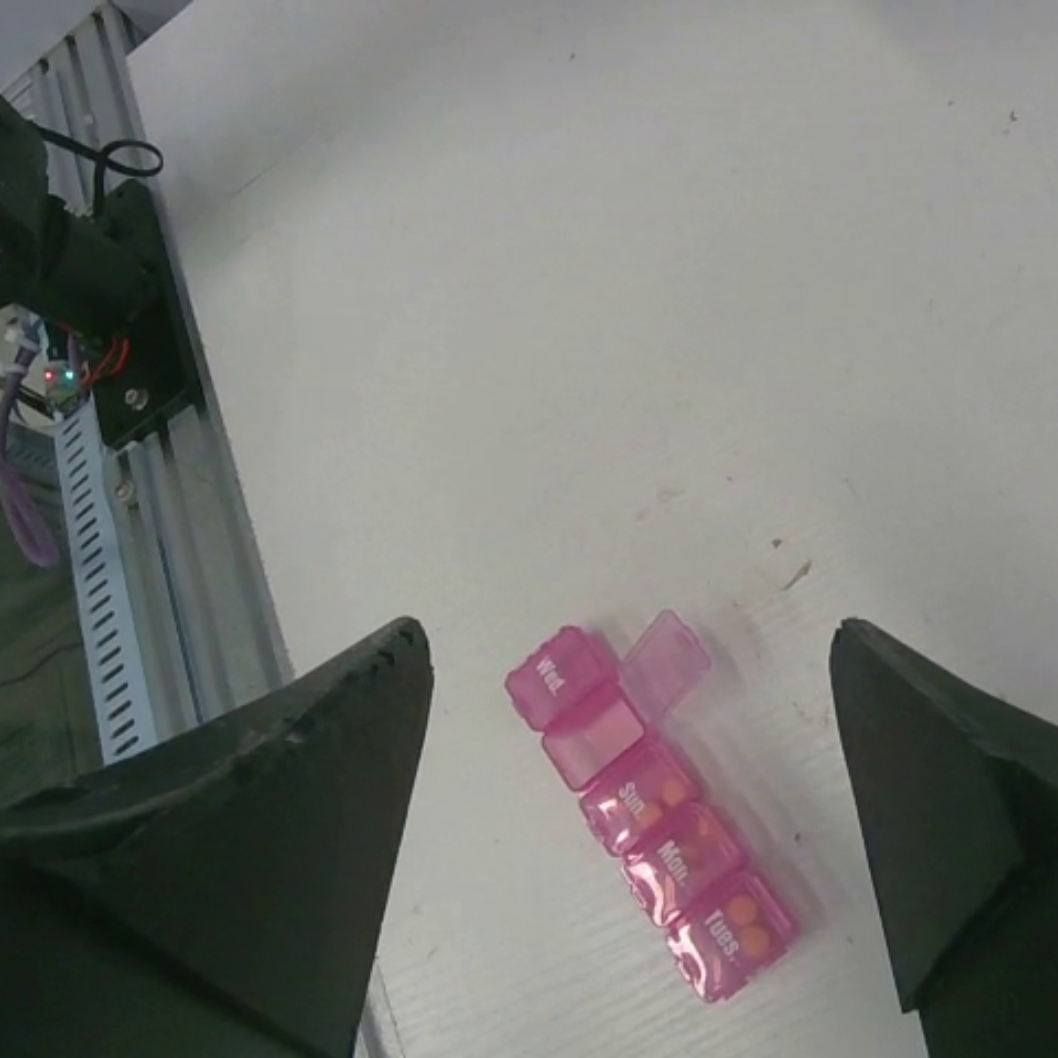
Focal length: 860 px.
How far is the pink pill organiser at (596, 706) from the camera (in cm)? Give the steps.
True span ~ 13.8 cm
Opposite edges: (578, 628), (781, 954)
Span in the image = sqrt((781 - 578)**2 + (954 - 628)**2) = 384 px
Depth = focal length * true span / span in the image = 860 * 13.8 / 384 = 30.9 cm
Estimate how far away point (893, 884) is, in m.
0.12
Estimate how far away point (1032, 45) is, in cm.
36.7
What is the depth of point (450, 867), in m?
0.36
